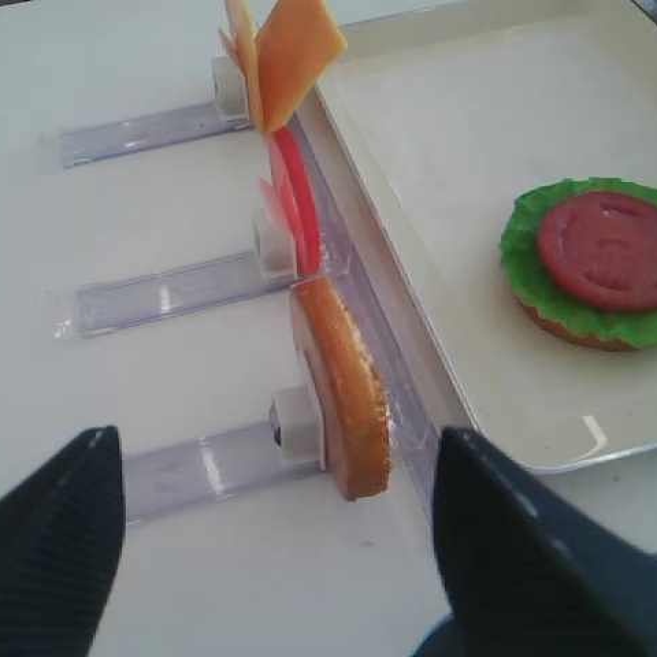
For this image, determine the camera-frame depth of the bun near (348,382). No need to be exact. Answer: 25cm
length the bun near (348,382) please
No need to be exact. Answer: 9cm
